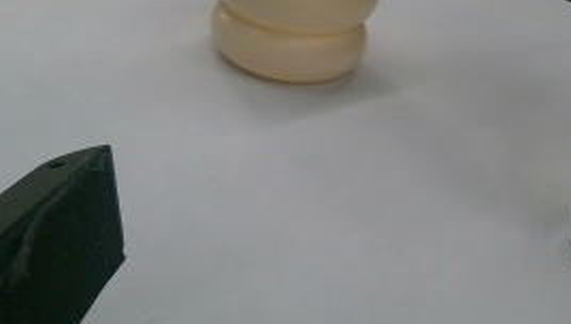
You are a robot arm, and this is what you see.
How much is the distance from pixel (x=41, y=299) to pixel (x=233, y=224)? I need it in centimetres.
My estimate is 12.7cm.
Which one is more distant from the lens: pixel (x=41, y=299) or pixel (x=162, y=278)?
Pixel (x=162, y=278) is further away.
Which is nearer to us in this shot, pixel (x=167, y=114) or pixel (x=365, y=301)?
Looks like pixel (x=365, y=301).
Quick one: depth of pixel (x=233, y=224)? I need it in centimetres.
Its depth is about 19.3cm.
depth check: pixel (x=241, y=209) beyond pixel (x=94, y=244)? (yes/no)
Yes
